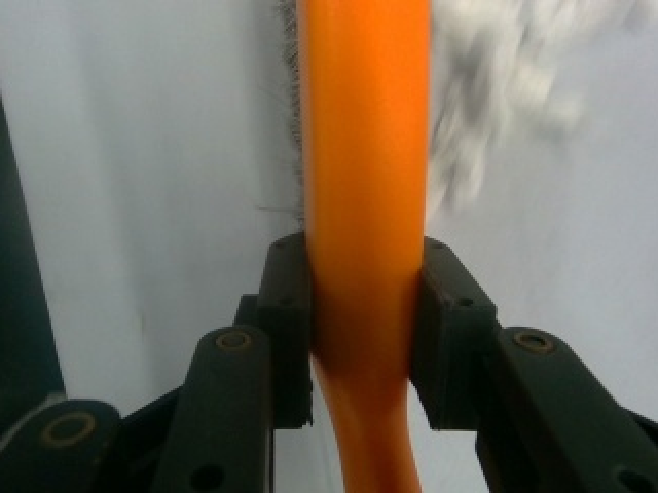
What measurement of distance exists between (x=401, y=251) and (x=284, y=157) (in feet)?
0.34

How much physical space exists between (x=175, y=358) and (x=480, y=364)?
14.4 centimetres

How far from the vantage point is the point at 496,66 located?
0.559ft

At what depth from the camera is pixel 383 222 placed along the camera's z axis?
0.272ft

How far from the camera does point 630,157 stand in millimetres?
172

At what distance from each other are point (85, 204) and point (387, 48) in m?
0.15

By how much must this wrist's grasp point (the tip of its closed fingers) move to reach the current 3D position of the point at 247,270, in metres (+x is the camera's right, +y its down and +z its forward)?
(-0.039, 0.003, 0.069)

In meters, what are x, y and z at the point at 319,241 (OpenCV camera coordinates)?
(-0.002, -0.001, 0.087)

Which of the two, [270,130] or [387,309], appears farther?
[270,130]

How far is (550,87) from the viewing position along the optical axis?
0.557 ft

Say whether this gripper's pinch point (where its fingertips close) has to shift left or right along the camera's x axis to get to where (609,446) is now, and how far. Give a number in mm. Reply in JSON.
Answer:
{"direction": "right", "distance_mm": 26}

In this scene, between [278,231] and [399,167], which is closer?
[399,167]

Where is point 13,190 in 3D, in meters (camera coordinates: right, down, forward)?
(-0.132, -0.024, 0.182)

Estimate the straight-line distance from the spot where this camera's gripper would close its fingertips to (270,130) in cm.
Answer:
8.7

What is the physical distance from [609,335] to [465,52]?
124mm

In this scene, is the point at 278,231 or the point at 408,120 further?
the point at 278,231

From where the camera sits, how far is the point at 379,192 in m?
0.08

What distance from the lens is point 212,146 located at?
177mm

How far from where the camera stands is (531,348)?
2.79 inches

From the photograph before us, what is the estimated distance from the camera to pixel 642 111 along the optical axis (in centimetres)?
17.0

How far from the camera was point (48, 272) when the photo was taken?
0.18 m

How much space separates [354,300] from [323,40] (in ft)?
0.16

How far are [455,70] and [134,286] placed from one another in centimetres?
15.5

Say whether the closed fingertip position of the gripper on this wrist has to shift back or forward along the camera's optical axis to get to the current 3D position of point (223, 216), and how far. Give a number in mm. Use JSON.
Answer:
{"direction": "forward", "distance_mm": 67}

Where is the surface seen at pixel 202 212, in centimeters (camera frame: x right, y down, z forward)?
(-5.1, -1.4, 18.0)
